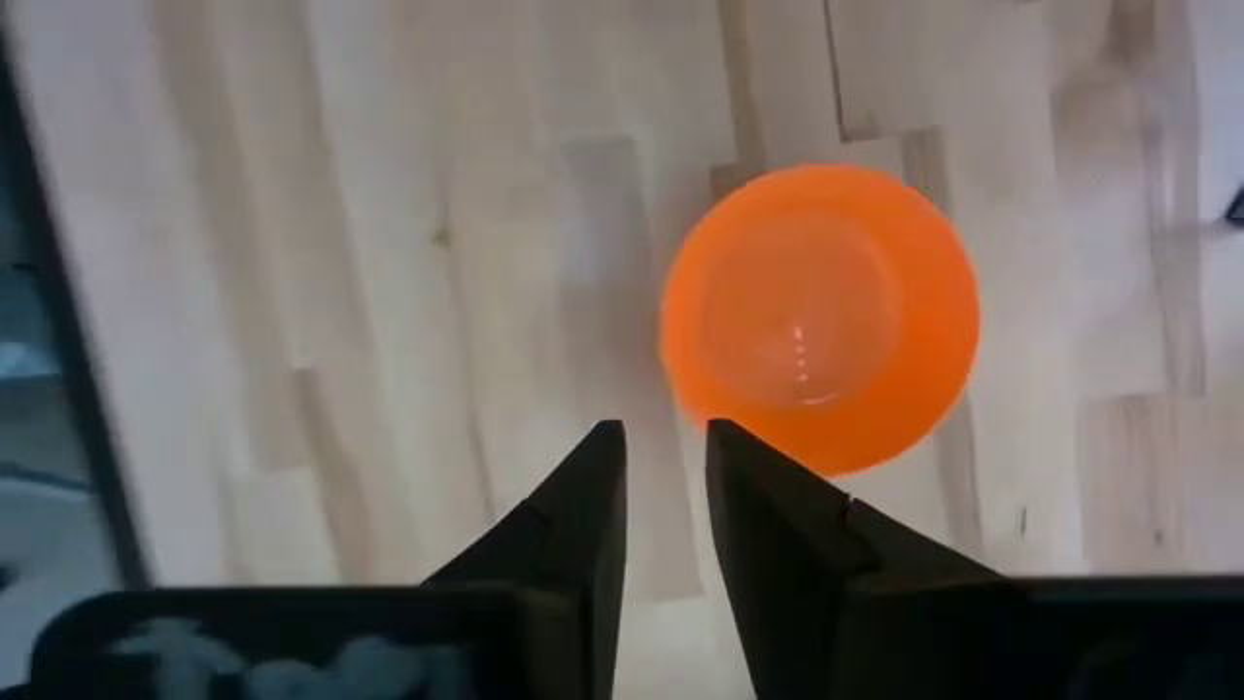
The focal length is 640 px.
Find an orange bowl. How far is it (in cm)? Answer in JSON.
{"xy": [821, 317], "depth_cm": 27.8}
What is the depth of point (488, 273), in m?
0.286
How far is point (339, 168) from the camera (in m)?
0.283
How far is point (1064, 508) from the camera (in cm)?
28.5
